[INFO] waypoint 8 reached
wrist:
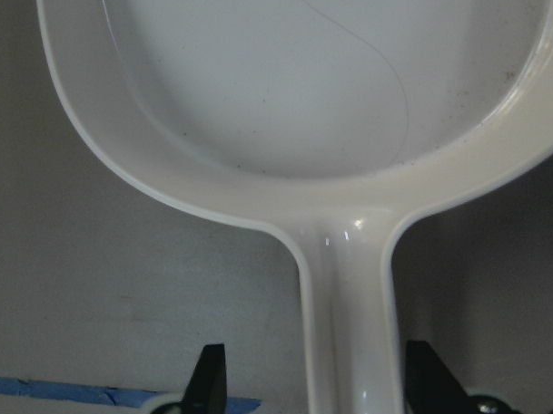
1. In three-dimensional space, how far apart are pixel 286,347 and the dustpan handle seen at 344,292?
8.5cm.
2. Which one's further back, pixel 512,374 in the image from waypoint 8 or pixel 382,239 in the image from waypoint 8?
Pixel 512,374 in the image from waypoint 8.
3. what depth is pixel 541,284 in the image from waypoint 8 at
18.7cm.
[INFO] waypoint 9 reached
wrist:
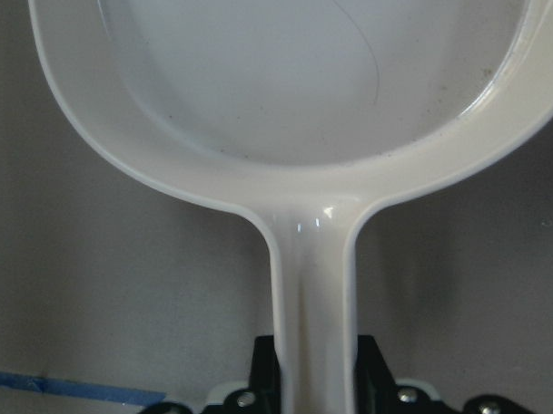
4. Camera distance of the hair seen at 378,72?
18.5cm.
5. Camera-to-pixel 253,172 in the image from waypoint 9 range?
18.1cm.
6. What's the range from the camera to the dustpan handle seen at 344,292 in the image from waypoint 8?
13.5cm.
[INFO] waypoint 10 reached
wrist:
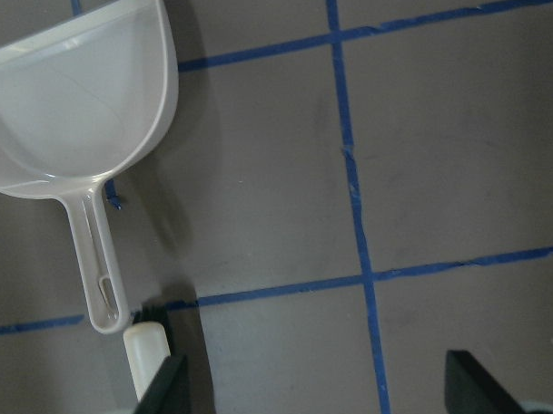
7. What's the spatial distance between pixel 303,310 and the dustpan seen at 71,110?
32.1cm.
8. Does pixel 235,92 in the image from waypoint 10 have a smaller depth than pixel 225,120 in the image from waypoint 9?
No.
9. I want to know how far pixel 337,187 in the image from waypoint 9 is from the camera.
16.0cm.
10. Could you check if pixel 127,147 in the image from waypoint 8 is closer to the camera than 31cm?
Yes.
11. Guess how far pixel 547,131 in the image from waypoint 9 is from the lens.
19.3cm.
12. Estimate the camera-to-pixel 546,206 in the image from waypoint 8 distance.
18.5cm.
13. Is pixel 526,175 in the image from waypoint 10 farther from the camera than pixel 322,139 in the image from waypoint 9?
Yes.
